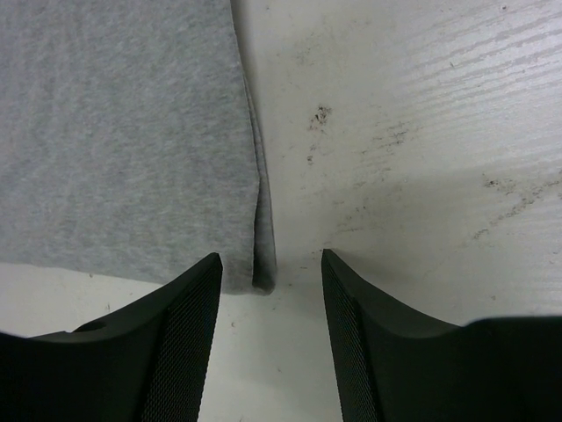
Does pixel (394, 105) appear deeper in the image than pixel (544, 112)?
Answer:
Yes
Does pixel (296, 391) appear deeper in the image than pixel (118, 352)?
Answer:
Yes
Does pixel (169, 200) appear deeper in the image than pixel (118, 331)?
Answer:
Yes
